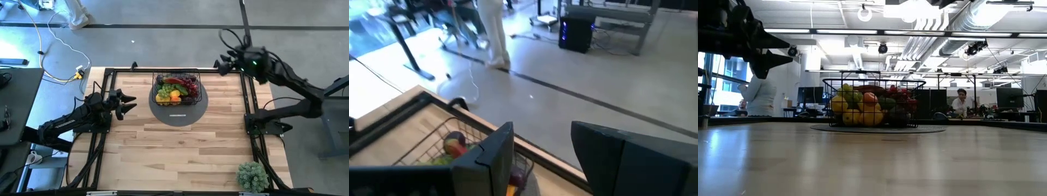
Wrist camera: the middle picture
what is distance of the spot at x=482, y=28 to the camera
314.1 cm
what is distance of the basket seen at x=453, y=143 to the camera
43.0 cm
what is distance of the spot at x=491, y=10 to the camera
203.5 cm
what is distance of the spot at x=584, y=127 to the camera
8.7 cm
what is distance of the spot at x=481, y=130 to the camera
61.7 cm
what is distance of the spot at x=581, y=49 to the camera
271.8 cm
